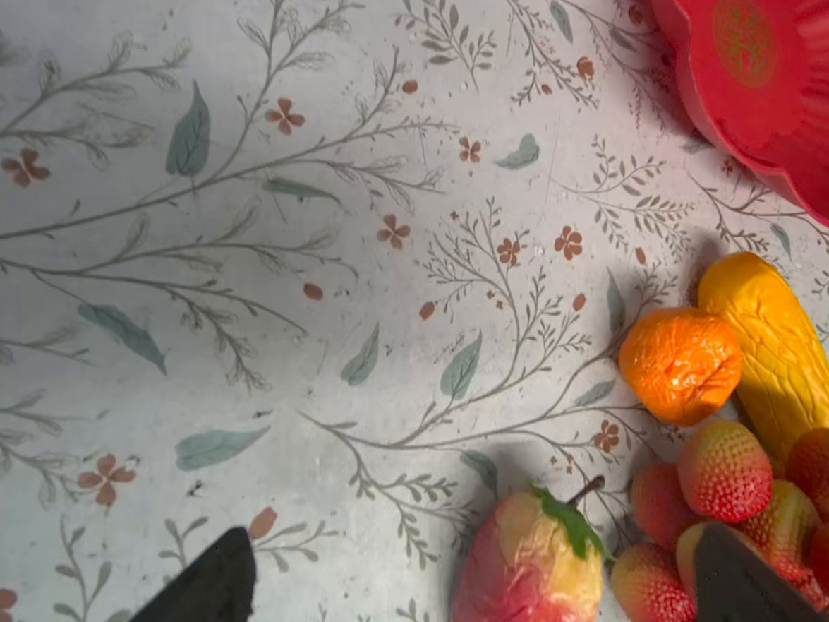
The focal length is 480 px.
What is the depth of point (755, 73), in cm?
31.7
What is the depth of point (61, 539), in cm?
15.8
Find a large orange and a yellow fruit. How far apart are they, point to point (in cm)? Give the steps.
Large orange: pixel (681, 349), depth ≈ 22.1 cm
Yellow fruit: pixel (790, 393), depth ≈ 25.7 cm
Gap in the image plane ≈ 7.9 cm
Depth gap = 25.7 − 22.1 = 3.6 cm
Total distance = √(gap in the image plane² + depth gap²) = √(7.9² + 3.6²) = 8.7 cm
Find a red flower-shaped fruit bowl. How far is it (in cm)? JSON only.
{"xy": [790, 2], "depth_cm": 34.0}
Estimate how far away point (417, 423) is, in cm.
20.9
